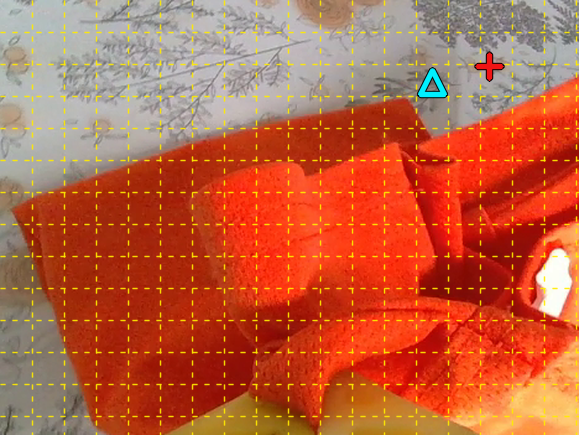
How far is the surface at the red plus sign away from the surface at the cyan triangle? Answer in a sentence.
The distance separating the surface at the red plus sign and the surface at the cyan triangle is roughly 6.3 cm.
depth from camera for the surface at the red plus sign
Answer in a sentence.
Relative to the camera, the surface at the red plus sign sits at a depth of 36.5 cm.
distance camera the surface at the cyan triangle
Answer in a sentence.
From where the picture was taken, the surface at the cyan triangle is about 33.8 cm away.
